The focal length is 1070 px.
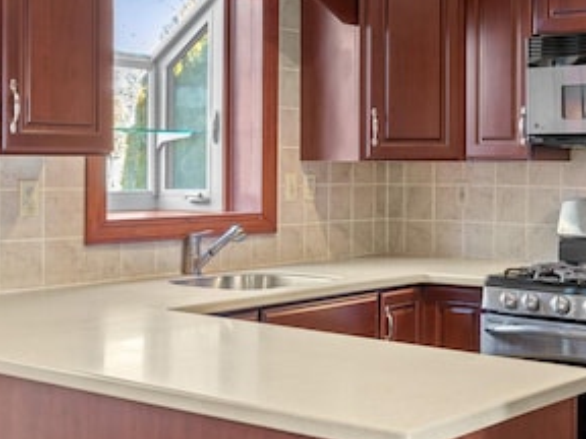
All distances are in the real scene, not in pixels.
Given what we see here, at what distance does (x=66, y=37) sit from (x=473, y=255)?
2.11 m

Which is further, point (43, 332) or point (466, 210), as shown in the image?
point (466, 210)

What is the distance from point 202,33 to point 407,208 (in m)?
1.20

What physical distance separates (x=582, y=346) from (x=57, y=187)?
1.74 metres

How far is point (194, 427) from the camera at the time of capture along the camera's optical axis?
1970 mm

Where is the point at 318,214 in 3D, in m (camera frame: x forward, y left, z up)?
(4.41, -0.11, 0.02)

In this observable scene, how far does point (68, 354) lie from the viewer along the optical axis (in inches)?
90.3

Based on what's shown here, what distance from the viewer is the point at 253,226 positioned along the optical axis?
4.12 m

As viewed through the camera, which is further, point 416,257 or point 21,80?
point 416,257

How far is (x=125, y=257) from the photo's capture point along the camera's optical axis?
3.64m

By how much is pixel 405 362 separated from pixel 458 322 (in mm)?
1709

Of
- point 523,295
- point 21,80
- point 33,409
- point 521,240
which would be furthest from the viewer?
point 521,240

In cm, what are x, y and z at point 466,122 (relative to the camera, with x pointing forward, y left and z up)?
(408, -67, 37)

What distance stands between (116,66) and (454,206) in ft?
5.13

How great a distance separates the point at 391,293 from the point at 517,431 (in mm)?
1856

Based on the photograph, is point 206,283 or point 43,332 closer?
point 43,332

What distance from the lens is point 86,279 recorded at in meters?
3.52

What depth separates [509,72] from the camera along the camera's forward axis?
3.97m

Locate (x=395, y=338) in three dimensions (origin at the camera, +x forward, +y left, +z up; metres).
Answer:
(3.73, -0.36, -0.41)

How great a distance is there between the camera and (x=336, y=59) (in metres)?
4.13

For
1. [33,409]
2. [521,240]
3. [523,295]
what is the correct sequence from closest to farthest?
1. [33,409]
2. [523,295]
3. [521,240]

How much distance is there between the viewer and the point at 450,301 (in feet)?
12.5

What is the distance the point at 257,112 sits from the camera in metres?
4.15
